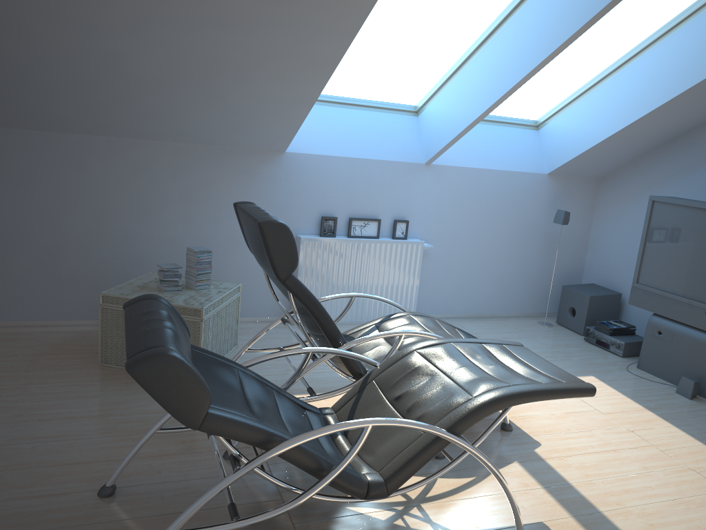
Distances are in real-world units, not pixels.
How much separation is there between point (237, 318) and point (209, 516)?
84.7 inches

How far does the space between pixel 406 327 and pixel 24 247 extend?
2955mm

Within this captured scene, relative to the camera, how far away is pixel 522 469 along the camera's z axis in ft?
11.0

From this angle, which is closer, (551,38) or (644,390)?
(551,38)

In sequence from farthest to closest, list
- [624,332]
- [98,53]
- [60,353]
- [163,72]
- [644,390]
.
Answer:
[624,332], [644,390], [60,353], [163,72], [98,53]

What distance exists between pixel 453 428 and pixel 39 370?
9.49 feet

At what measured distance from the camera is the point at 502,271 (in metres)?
6.23

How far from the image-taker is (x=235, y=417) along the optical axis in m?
2.16

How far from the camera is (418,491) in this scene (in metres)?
3.05

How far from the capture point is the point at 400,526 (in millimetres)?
2761

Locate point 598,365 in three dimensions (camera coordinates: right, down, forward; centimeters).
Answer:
(207, 85, 517)

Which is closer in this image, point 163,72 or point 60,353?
point 163,72

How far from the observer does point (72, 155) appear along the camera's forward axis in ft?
15.1

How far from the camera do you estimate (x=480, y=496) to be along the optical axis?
3.06 meters

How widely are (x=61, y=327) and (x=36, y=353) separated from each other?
1.87 ft

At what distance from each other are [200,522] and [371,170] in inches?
139

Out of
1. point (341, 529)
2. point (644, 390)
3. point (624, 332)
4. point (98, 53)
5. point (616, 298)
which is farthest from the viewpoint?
point (616, 298)

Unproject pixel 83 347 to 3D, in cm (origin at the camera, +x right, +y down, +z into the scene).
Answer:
(-196, 60, 446)

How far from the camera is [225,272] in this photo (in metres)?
5.22

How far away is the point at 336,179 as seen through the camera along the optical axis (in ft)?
17.7

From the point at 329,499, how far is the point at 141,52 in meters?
2.79

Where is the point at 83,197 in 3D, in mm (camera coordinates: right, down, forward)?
(-2067, -521, 4695)
